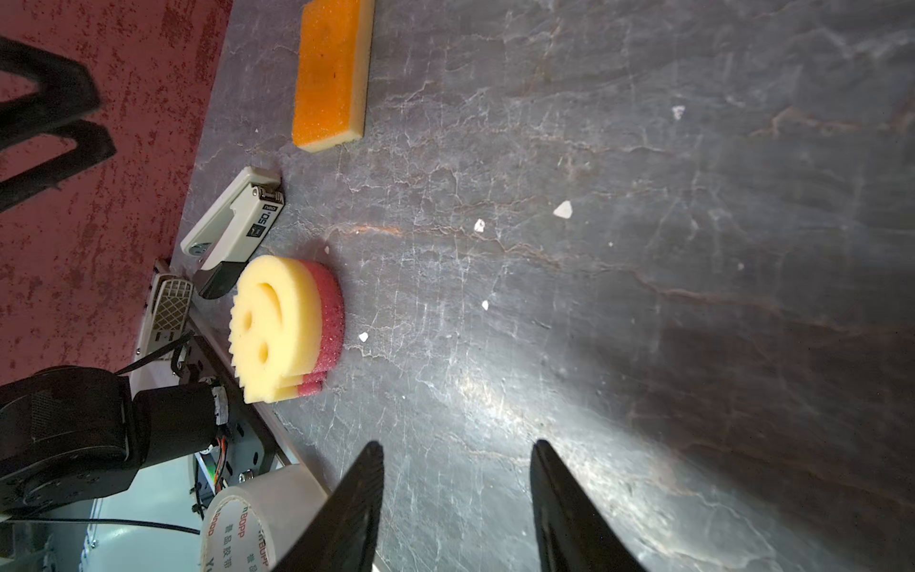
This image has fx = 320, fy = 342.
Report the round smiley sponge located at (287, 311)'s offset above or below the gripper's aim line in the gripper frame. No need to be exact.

3 centimetres down

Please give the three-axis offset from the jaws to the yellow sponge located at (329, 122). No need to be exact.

10 centimetres to the left; 8 centimetres up; 21 centimetres forward

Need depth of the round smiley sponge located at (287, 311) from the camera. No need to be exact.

23 centimetres

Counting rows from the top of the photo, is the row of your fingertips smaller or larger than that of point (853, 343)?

Larger

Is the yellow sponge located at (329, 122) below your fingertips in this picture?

No

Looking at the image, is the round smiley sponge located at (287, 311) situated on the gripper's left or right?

Left

